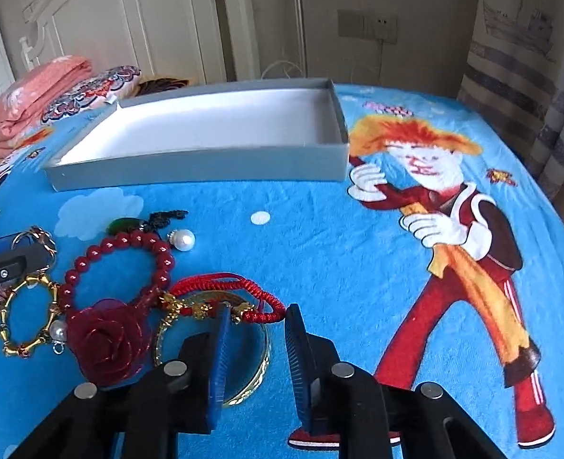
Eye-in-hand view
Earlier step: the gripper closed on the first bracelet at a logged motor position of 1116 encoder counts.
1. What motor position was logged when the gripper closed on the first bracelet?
The logged motor position was 1116 encoder counts.
2. Is the red fabric rose at (106, 342) at less than 70 mm from the camera? (yes/no)
No.
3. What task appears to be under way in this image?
Picking up a bracelet
4. The grey tray at (205, 165): more than 120 mm from the lens or not? (yes/no)
Yes.
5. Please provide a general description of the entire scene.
Several bracelets and a dark red rose ornament lie on a bright blue cloth printed with a cartoon figure in red trousers. An open, shallow grey box with a white interior stands behind them, and a black gripper reaches in from the lower edge. Folded pink fabric, pale panelled woodwork and a striped curtain are visible in the background.
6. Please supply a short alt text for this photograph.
A black gripper reaches towards assorted bracelets on a blue, cartoon-printed cloth in front of an open box.
7. Estimate the camera's range to the surface at (59, 216). In mm, please. Roughly is fine.
210
